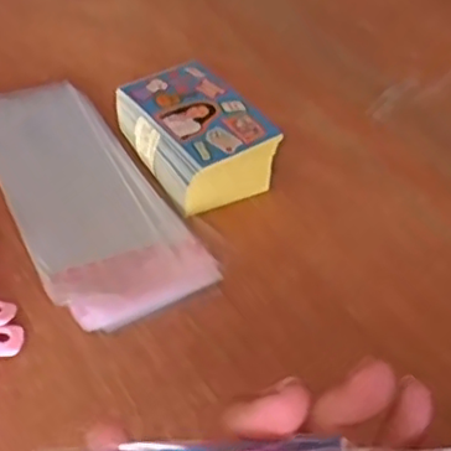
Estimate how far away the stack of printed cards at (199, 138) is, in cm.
47.5
